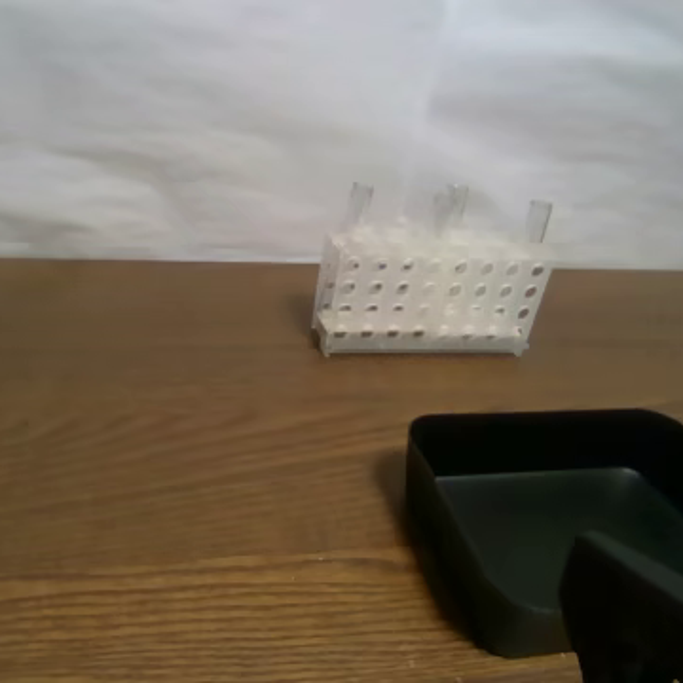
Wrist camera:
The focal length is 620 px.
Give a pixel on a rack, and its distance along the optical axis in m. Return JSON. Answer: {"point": [431, 296], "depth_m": 0.49}
